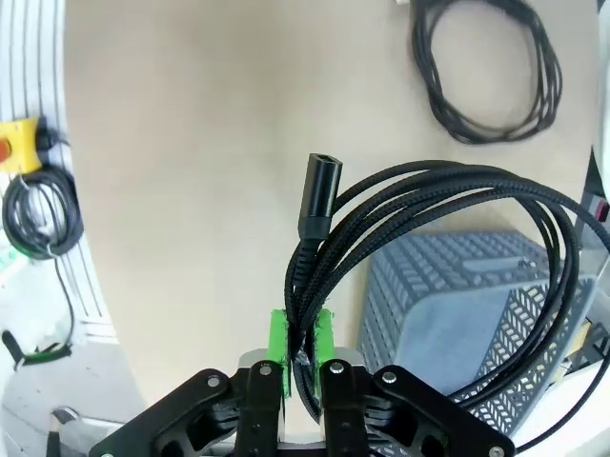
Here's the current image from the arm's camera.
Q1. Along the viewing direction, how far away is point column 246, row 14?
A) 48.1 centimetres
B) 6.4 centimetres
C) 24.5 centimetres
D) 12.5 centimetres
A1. C)

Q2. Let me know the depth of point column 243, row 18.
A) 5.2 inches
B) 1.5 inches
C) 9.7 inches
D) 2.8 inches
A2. C)

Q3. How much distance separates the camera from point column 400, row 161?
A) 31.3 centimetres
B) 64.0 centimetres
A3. A)

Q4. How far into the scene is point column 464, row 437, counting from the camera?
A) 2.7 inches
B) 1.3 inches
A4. A)

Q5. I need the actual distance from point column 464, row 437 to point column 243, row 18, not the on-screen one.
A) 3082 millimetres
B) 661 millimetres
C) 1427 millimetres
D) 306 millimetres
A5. D)

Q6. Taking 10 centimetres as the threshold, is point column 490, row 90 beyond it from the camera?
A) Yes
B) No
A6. A)

